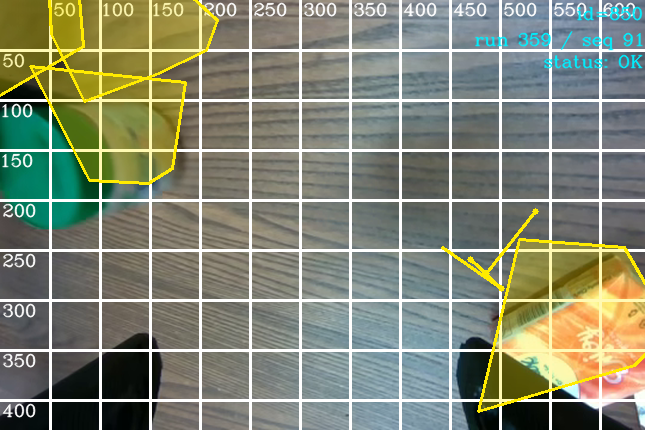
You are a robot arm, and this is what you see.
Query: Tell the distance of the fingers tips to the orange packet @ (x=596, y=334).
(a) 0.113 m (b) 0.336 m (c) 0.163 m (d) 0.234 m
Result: (c) 0.163 m
